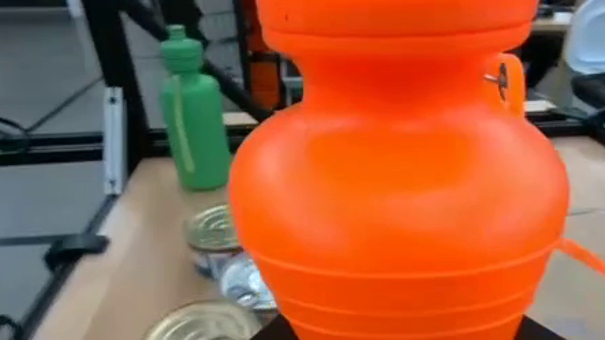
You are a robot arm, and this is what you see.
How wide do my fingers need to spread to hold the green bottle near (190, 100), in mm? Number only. 66
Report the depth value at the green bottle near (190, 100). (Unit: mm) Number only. 509
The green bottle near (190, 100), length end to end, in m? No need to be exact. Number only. 0.19
